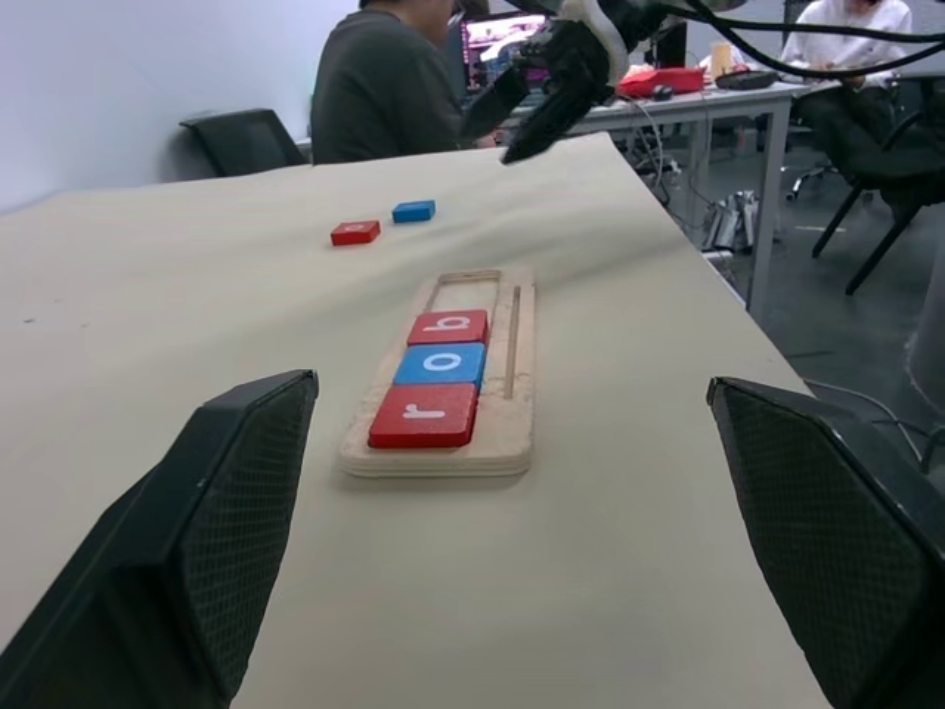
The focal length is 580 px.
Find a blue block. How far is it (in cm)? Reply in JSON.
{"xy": [428, 362], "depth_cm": 21.5}
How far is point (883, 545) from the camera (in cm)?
6.1
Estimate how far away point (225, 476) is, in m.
0.065
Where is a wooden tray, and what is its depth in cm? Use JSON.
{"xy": [504, 435], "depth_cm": 17.7}
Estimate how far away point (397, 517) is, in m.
0.160
